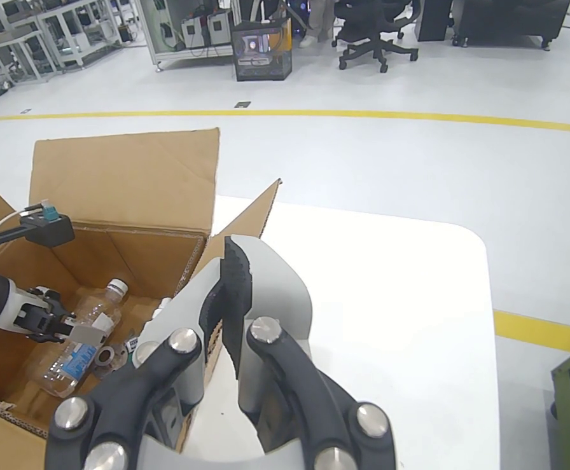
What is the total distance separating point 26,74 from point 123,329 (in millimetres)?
5603

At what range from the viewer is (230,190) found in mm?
1685

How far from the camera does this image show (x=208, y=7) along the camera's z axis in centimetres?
311.2

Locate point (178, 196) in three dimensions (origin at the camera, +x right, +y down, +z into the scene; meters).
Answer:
(-0.124, -0.044, 0.339)

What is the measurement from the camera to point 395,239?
0.520m

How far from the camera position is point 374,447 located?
0.222 ft

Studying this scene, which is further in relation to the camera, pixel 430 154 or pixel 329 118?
pixel 329 118

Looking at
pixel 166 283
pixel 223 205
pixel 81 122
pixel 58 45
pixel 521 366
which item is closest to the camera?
pixel 166 283

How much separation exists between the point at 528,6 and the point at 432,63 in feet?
3.289

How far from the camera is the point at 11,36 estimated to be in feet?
11.896

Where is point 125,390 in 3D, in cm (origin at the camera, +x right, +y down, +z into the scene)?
(-3.9, 3.9, 6.7)

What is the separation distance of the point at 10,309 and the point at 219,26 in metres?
3.625

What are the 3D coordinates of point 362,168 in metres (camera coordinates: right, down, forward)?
(0.402, -0.359, 1.762)

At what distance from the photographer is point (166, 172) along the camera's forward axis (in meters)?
0.345

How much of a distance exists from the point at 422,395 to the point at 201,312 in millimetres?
351

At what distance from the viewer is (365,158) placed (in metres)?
1.834

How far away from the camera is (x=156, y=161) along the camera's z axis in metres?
0.350

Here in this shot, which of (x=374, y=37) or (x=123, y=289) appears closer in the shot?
(x=123, y=289)

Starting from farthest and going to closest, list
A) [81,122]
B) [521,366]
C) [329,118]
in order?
[81,122]
[329,118]
[521,366]

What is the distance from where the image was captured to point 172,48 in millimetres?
3351

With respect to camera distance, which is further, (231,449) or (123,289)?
(123,289)

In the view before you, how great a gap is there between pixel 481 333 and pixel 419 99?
2.253 m

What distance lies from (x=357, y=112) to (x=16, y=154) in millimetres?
2700
